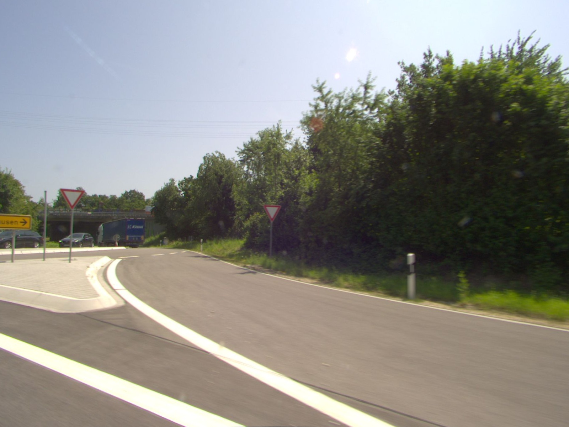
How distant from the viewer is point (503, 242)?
11.0 m

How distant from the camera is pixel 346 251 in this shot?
17.2 metres

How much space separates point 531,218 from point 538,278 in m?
1.73

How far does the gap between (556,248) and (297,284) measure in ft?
27.4

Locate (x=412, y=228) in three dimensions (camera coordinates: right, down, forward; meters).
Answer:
(4.85, 0.57, 13.40)

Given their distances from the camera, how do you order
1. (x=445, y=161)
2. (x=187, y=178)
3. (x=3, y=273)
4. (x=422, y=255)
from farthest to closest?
(x=187, y=178) → (x=422, y=255) → (x=445, y=161) → (x=3, y=273)

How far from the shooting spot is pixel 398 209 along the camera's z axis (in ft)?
46.6

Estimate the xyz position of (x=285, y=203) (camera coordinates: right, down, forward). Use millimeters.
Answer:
(67, -666, 22861)

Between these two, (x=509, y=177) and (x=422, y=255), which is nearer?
(x=509, y=177)

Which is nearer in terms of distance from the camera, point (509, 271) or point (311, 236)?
point (509, 271)

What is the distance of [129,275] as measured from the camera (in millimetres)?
10671

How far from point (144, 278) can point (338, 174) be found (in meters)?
9.98

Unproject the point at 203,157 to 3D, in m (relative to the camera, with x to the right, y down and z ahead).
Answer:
(-9.88, -6.48, 42.13)

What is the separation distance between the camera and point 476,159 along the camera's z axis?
11.9m

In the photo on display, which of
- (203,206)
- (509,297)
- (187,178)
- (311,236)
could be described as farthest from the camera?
(187,178)

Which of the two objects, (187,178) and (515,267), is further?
(187,178)

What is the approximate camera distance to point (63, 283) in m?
7.79

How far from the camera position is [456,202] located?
12.0 metres

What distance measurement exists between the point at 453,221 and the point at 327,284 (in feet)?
15.8

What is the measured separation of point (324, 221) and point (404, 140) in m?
5.51

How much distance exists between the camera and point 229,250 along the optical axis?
1077 inches

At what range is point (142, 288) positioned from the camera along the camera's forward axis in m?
8.29

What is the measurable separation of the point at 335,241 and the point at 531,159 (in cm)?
877
